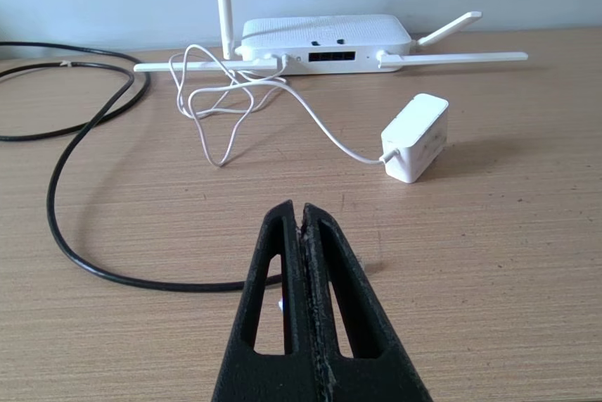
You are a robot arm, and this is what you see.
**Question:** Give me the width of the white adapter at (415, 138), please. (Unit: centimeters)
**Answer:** Around 7.2 cm across.

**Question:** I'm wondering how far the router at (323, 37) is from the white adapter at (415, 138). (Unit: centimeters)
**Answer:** That's roughly 28.6 cm.

